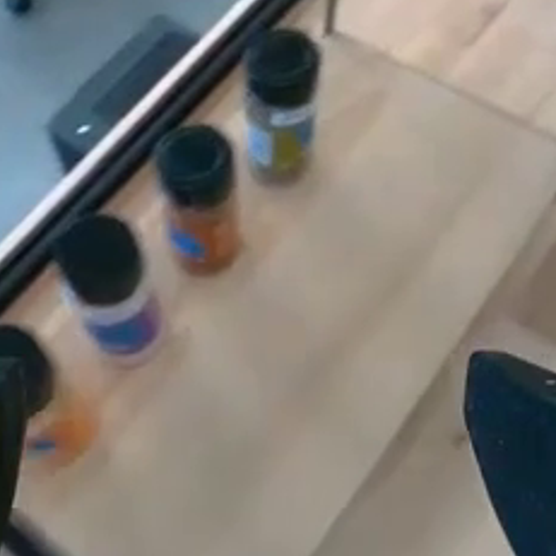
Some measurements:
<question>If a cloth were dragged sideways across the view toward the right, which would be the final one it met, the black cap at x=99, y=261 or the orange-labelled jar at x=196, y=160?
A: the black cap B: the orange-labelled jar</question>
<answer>B</answer>
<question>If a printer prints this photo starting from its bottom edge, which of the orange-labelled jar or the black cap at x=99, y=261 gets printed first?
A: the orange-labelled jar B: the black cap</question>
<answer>B</answer>
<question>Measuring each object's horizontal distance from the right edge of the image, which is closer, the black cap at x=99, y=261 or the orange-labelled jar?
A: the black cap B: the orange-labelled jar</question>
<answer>B</answer>
